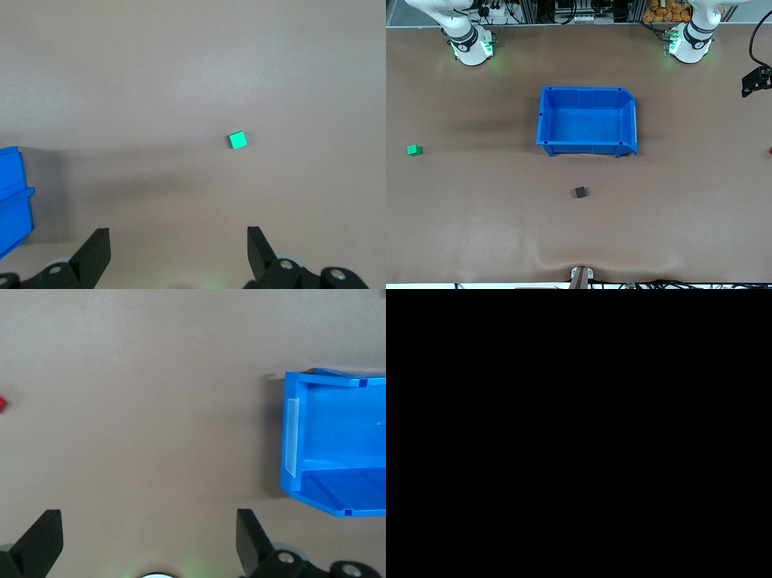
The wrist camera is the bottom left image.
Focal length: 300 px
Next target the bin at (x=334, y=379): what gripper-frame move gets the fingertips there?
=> right: 27.2 cm, then up: 9.4 cm, then forward: 30.9 cm
